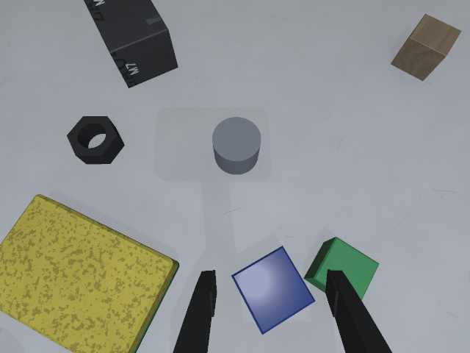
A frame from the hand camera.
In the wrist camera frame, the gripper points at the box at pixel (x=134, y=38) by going up.
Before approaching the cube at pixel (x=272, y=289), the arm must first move 0.1 inches right and 0.2 inches down.
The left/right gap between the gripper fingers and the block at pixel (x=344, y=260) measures 1.8 inches right.
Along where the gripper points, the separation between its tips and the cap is 2.6 inches.
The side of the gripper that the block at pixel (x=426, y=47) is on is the right.
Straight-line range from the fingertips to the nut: 6.8 inches.
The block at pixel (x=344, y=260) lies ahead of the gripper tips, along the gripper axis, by 0.6 inches.
